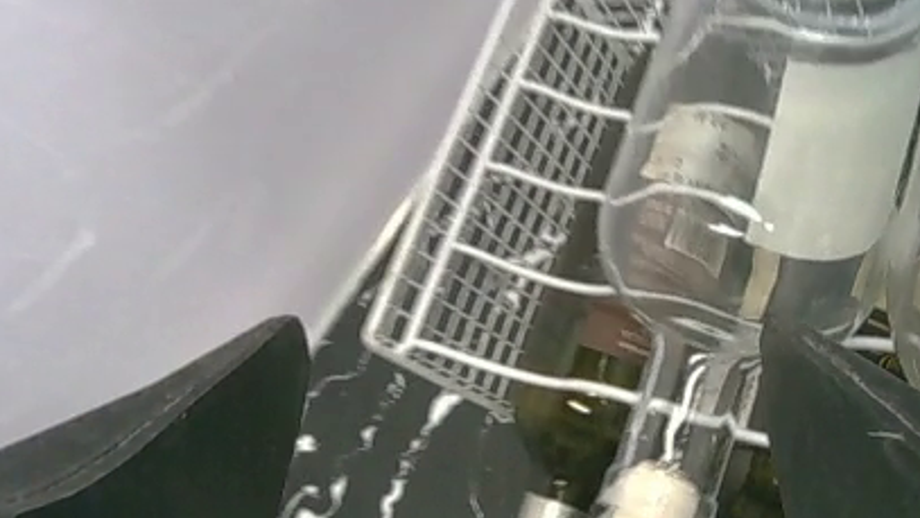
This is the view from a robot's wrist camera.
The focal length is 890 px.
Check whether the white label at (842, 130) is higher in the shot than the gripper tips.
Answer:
yes
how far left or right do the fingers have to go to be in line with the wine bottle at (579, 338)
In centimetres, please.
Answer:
right by 1.8
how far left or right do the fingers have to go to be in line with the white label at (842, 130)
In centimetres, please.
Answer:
right by 10.9
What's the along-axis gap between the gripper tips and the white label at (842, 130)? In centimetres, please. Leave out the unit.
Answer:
14.9
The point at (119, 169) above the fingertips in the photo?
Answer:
yes
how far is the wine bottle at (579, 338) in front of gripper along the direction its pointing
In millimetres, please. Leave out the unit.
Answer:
126
